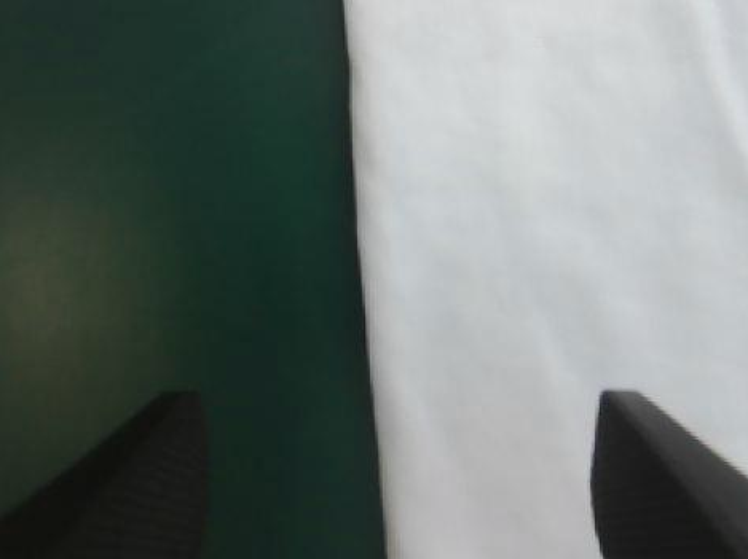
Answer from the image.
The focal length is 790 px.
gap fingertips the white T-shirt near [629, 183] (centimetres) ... 9
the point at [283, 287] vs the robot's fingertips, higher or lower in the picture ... higher
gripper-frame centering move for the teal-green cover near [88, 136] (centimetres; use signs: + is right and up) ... [-7, 3]
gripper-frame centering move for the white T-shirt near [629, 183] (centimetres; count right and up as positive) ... [5, 2]
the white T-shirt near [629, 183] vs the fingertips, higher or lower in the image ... higher
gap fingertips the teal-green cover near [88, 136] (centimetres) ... 10
